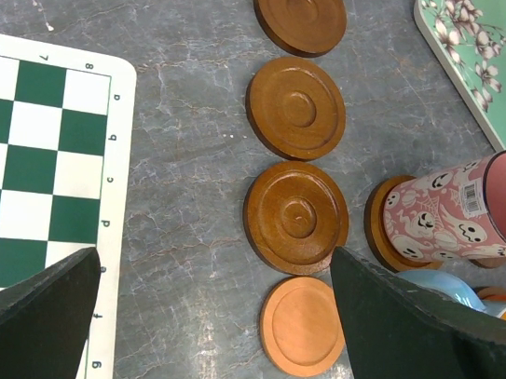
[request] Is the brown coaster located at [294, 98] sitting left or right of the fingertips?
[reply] Right
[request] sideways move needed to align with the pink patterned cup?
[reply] 203 millimeters to the right
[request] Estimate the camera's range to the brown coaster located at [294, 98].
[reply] 411 millimeters
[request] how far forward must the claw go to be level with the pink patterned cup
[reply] 116 millimeters
